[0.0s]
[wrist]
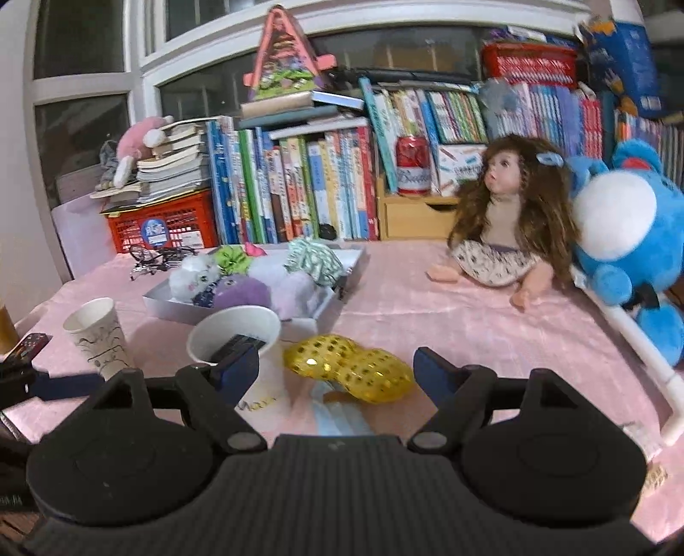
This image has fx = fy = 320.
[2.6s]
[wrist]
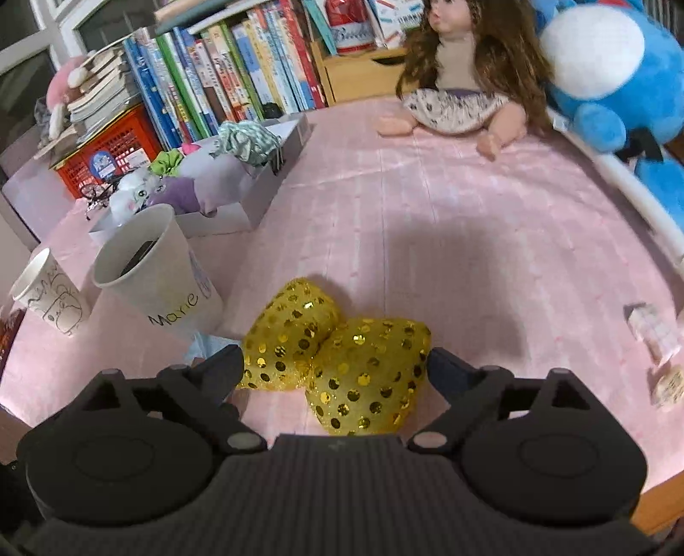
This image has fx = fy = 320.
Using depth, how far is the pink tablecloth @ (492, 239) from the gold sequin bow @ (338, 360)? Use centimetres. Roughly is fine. 16cm.
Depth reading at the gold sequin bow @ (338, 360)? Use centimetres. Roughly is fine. 14cm.
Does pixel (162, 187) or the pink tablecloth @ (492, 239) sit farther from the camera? Pixel (162, 187).
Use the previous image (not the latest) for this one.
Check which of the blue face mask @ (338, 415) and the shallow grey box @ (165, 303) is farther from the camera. The shallow grey box.
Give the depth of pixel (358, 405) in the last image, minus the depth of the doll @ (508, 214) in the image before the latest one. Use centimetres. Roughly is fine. -27cm.
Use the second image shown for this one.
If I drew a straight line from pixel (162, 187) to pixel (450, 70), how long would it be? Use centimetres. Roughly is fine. 37cm.
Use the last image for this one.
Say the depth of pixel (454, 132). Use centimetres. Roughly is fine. 32cm.
